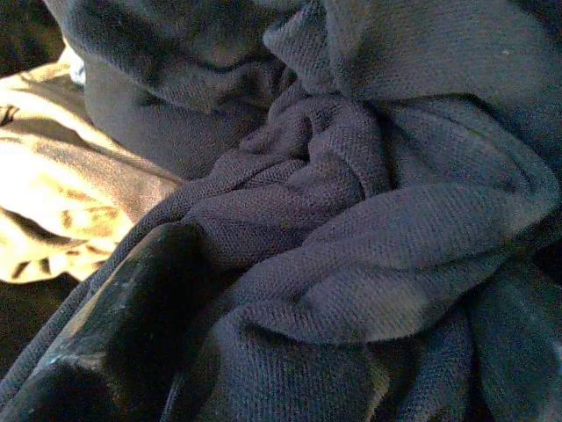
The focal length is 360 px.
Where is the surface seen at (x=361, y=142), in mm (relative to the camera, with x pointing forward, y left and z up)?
(75, -16, 15)

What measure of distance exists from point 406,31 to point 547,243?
0.05 metres

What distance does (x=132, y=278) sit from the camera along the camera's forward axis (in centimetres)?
6.7

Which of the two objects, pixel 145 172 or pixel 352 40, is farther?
pixel 145 172

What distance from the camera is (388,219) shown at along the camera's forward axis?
64mm

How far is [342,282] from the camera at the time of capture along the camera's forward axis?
0.06 meters

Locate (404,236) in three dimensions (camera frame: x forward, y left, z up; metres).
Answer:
(0.060, -0.020, -0.004)

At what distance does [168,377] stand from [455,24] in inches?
3.31

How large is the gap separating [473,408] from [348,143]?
6.1cm

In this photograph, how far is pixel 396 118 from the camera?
3.01 inches

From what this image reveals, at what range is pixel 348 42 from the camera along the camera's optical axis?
0.214 ft

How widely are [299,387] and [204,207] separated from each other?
52mm

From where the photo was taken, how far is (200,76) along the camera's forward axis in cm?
9.3

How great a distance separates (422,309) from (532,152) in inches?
1.41

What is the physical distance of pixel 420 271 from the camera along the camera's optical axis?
61 mm

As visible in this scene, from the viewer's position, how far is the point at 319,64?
3.05 inches

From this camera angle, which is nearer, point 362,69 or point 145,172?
point 362,69

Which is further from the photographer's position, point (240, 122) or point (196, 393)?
point (240, 122)

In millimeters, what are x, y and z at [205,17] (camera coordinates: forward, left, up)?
(84, 19, 47)

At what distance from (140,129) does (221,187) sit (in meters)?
0.04

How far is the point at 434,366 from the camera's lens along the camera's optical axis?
2.67 inches
